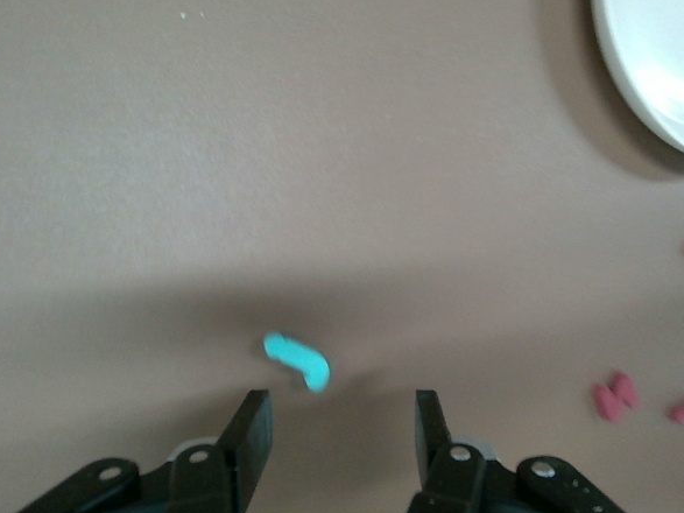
[request] How far to the side of the end effector does the plate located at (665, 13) lie (millimetres)?
[reply] right 185
[request] The plate: how far in front of the fingers, along the direction the hand points (millimetres)? Leave out the unit.
[reply] 119
[request] vertical offset of the plate from the tool axis in the end effector's frame (millimetres)?
[reply] up 189
